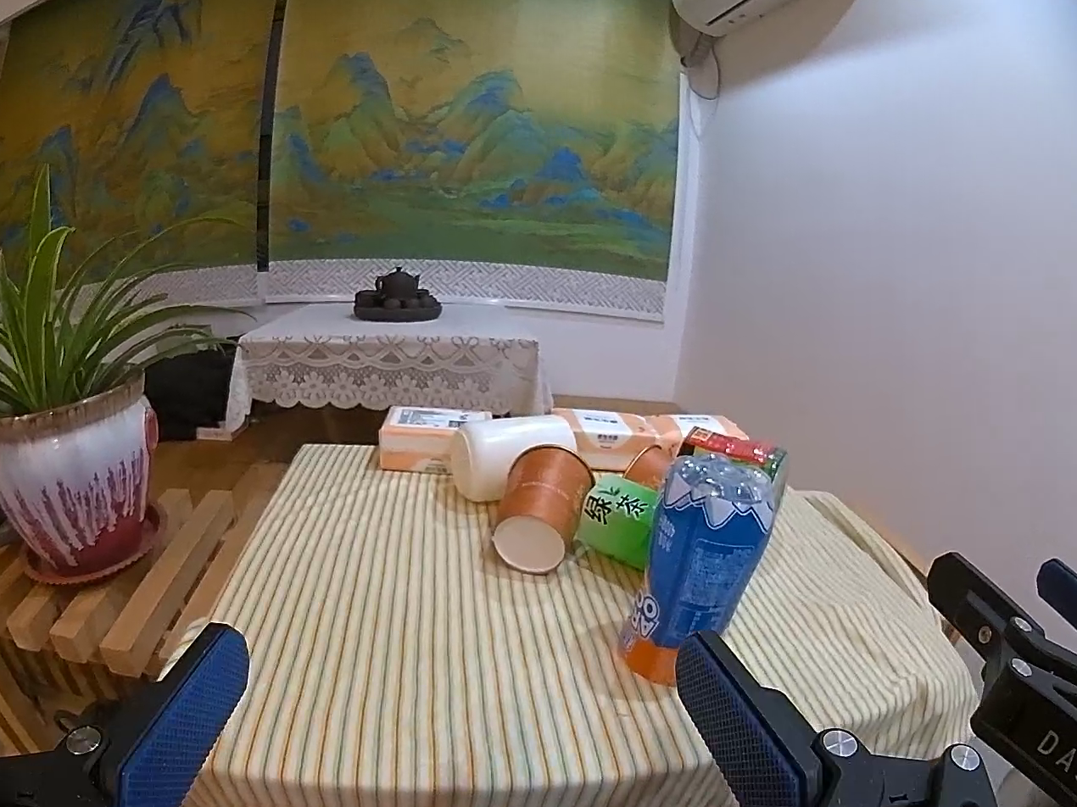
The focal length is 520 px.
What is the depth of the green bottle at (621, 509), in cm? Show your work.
True size: about 6.1 cm
Edge pixels: (608, 557), (630, 479)
Size in pixels = sqrt((630 - 608)^2 + (557 - 479)^2) = 81 px
Depth = focal length * true size / size in pixels = 520 * 6.1 / 81 = 39.2 cm
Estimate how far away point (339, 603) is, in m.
0.332
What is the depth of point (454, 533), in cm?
42.3
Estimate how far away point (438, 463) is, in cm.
51.8
